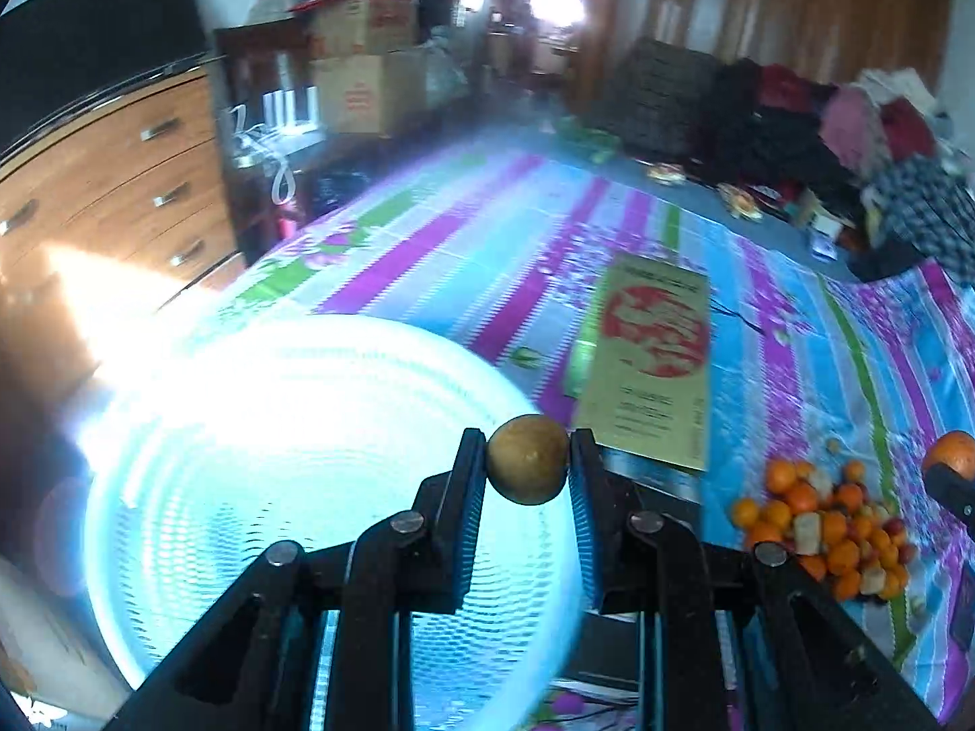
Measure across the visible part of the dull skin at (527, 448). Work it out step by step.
Actual size ≈ 2.6 cm
Edge pixels: (527, 414), (527, 505)
Size in the image = 505 - 414 = 91 px
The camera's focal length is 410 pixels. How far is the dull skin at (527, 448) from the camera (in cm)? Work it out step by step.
Depth = focal length · actual size / size in the image = 410 · 2.6 / 91 = 11.7 cm
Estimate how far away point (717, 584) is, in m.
0.061
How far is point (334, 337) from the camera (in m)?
0.330
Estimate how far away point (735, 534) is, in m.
0.354
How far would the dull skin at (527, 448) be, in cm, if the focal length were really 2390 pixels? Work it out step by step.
Depth = focal length · actual size / size in the image = 2390 · 2.6 / 91 = 68.3 cm
